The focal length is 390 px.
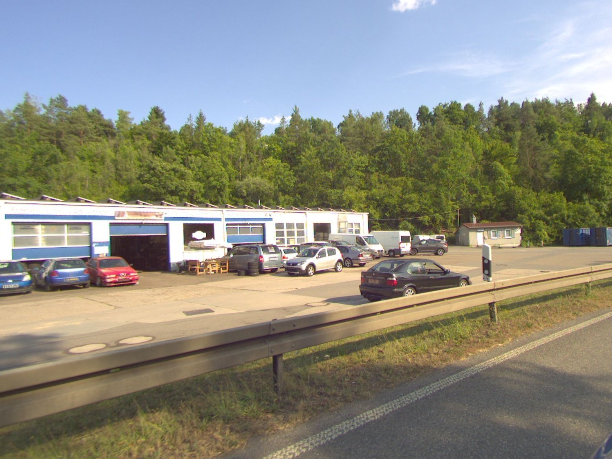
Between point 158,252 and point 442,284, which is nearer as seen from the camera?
point 442,284

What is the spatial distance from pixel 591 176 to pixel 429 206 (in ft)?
91.2

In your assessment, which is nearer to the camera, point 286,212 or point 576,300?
point 576,300

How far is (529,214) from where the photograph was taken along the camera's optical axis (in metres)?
62.4

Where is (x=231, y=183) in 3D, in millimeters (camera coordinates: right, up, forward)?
(-14083, 8510, 74526)

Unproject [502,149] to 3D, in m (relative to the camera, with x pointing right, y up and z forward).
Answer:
(39.37, 15.56, 76.29)

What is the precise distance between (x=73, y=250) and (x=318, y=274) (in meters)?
14.2

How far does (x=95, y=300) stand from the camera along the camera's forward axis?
15.0 metres

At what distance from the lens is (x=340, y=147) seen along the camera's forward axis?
73.6 metres

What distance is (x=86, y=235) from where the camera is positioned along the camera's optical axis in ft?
76.6

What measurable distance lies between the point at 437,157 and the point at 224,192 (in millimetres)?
41139

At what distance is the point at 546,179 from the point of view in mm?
67279

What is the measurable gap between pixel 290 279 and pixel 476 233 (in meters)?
48.5

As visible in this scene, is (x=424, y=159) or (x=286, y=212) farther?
(x=424, y=159)

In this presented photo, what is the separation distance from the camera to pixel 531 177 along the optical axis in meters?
69.8

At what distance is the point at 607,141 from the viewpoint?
70.2 m

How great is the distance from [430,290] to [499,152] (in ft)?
252

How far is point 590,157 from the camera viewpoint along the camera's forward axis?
214 ft

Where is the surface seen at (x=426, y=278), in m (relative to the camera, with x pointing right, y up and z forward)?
(3.67, -1.43, 11.66)

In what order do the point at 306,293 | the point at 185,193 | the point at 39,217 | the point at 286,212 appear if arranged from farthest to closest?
the point at 185,193, the point at 286,212, the point at 39,217, the point at 306,293

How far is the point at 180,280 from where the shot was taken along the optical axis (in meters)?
21.5

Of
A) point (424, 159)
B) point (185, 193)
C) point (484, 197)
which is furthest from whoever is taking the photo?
point (424, 159)

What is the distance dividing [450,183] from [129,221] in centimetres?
6007
